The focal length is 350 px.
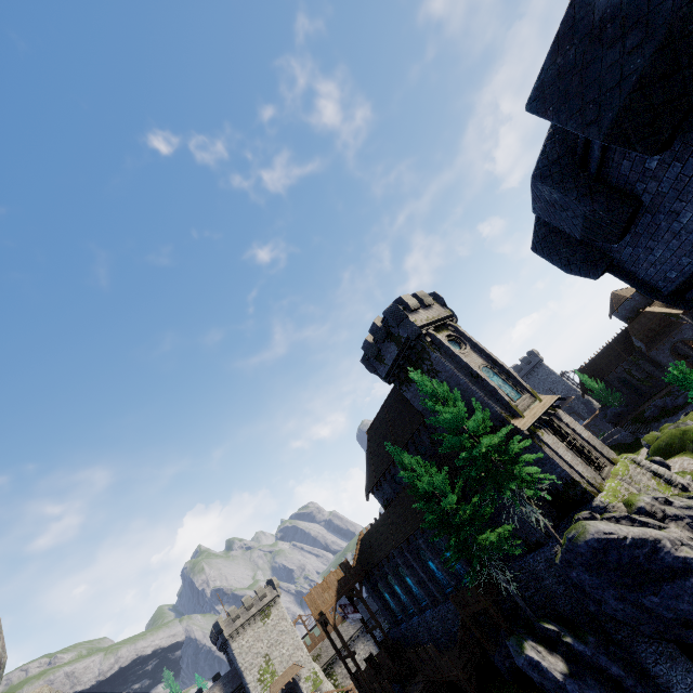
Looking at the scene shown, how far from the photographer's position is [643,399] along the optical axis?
53.4m

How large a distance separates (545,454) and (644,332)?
39.1m

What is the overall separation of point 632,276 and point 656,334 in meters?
54.0

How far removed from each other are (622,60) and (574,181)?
8.12ft

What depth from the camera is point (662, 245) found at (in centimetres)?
642

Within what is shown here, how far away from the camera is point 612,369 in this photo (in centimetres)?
5528

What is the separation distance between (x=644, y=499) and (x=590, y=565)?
20.5 ft

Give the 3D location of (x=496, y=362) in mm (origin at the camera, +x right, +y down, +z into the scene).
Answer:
(12896, 1350, 29797)

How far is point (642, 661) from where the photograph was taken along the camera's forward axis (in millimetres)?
18094

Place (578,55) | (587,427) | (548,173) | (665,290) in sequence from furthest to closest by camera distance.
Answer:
(587,427)
(665,290)
(548,173)
(578,55)

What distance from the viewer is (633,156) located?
201 inches

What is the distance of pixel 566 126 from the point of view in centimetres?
471

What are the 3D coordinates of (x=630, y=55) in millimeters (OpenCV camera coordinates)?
(3246, -3320, 3957)

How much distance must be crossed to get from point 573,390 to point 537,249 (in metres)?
77.8

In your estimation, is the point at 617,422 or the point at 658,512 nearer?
the point at 658,512

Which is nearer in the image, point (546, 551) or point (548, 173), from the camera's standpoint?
point (548, 173)

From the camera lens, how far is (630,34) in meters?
3.88

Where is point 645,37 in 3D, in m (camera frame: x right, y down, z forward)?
(3.29, -3.39, 3.80)

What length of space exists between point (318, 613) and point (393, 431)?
1989 cm

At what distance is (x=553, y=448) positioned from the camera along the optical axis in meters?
24.2

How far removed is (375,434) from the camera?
4078 cm

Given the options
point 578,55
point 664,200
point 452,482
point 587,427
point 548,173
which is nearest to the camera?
point 578,55

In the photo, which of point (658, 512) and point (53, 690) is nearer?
point (658, 512)
